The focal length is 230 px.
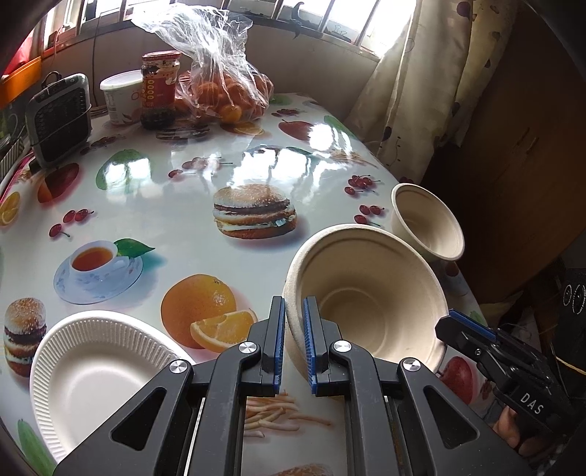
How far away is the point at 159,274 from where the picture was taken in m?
0.17

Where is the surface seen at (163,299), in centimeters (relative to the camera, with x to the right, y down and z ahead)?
(-10.7, 4.5, 16.3)

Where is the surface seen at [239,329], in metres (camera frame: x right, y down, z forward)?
(-0.042, 0.067, 0.170)

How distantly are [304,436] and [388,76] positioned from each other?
812 millimetres

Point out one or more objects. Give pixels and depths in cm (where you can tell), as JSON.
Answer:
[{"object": "small grey heater", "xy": [59, 121]}, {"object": "white ribbed paper plate", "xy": [95, 370]}, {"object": "curtain", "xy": [414, 92], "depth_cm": 39.8}, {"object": "white tub", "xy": [119, 97]}, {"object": "table", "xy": [176, 220], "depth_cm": 21.0}, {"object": "red-lidded jar", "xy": [159, 92], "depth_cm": 24.3}]

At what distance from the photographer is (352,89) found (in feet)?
1.99

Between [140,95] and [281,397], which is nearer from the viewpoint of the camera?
[281,397]

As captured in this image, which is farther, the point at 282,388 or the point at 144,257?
the point at 144,257

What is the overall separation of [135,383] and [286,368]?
0.12 meters

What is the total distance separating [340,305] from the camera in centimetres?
17.7

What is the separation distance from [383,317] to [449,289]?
0.17 meters

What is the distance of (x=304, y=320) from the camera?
0.12 metres

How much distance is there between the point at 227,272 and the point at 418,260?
6.50 inches

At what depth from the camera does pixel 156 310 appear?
156 mm

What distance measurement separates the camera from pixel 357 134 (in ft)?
2.26

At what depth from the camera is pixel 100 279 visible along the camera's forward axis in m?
0.15

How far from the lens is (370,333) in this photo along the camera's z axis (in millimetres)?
171
